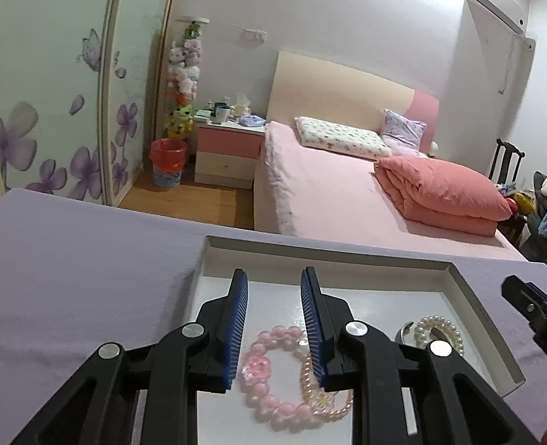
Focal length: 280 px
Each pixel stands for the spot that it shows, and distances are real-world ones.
The spot at (489, 290) lies at a distance from the spot at (129, 109) of about 1.82 m.
In this image, the depth of the spot at (189, 93) is roughly 1.74 m.
Along the camera's viewing axis, the spot at (39, 167) is 0.74 m out.
Between the spot at (129, 109) and the spot at (489, 290), the greater distance from the camera belongs to the spot at (129, 109).
Looking through the camera, the spot at (319, 124) is about 1.87 m away.
The distance from the camera to the spot at (185, 333) is 0.08 m.
The distance between the lens and the spot at (190, 43) is 1.53 m.
